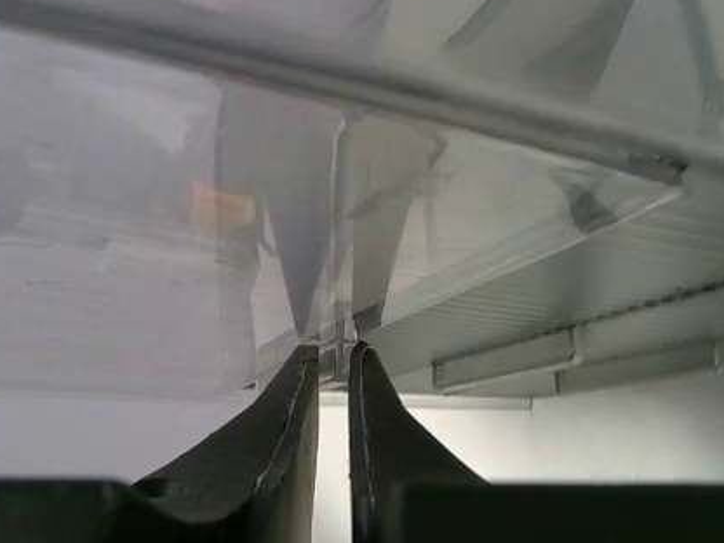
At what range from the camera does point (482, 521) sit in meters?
0.032

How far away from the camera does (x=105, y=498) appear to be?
3.4 cm

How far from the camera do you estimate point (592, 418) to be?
30.6 centimetres

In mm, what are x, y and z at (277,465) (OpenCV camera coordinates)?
(-10, 24, 84)

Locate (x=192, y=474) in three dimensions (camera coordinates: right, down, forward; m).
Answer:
(-0.020, 0.024, 0.080)

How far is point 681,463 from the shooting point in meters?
0.259

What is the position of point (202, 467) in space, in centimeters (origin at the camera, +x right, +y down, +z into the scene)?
(-1.9, 2.4, 8.3)

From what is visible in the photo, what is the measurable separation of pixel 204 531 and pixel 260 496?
0.028 meters

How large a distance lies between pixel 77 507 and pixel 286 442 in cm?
6.1

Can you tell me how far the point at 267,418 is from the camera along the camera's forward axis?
0.330 feet

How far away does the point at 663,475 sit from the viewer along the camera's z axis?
0.265 metres

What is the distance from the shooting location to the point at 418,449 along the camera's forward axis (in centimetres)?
8.9

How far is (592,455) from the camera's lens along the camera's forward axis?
302 mm

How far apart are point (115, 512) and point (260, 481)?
0.045 m

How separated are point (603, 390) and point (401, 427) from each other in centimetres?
22.7

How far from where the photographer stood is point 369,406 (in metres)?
0.106

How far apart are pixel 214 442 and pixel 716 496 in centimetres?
6.8
